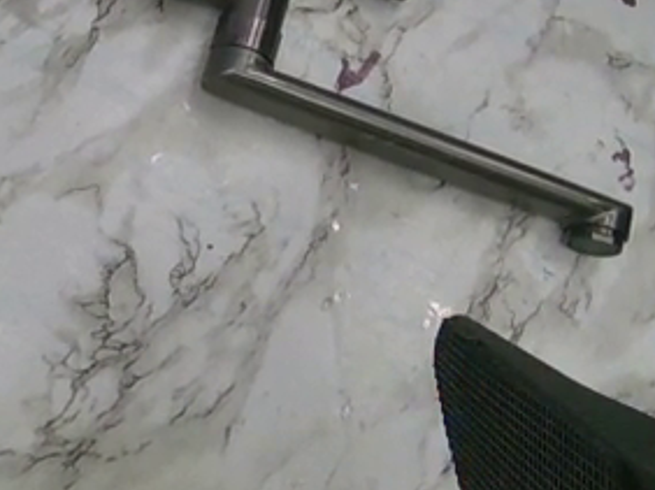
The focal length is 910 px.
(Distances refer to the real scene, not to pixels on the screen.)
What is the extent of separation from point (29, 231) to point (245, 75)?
0.342 feet

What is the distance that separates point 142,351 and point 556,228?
19.2cm

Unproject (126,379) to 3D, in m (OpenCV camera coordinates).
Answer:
(-0.078, 0.052, 0.349)

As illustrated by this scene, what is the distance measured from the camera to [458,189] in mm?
407

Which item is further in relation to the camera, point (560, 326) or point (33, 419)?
point (560, 326)

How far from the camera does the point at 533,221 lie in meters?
0.42

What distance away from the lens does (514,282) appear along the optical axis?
409 mm

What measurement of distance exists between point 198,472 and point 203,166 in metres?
0.12

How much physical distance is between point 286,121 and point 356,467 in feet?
0.47

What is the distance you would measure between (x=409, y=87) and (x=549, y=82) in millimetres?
69

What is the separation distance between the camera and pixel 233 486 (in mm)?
356

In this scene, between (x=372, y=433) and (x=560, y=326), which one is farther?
(x=560, y=326)

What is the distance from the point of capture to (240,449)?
35.9 cm

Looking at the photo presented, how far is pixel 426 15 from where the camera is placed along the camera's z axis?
1.363ft

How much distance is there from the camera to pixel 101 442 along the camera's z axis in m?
0.34

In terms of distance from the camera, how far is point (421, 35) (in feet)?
1.35

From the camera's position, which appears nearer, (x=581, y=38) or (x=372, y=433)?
(x=372, y=433)

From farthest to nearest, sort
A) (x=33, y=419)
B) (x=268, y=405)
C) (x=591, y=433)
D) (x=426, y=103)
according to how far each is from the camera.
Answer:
(x=426, y=103) → (x=268, y=405) → (x=33, y=419) → (x=591, y=433)

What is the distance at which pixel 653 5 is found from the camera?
0.46m

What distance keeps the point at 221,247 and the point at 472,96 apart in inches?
5.32

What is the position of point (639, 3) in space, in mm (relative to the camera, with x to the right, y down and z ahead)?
(148, -116, 454)

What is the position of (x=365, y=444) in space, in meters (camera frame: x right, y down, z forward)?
(0.015, 0.081, 0.376)

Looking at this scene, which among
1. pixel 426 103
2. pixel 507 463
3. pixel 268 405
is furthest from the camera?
pixel 426 103
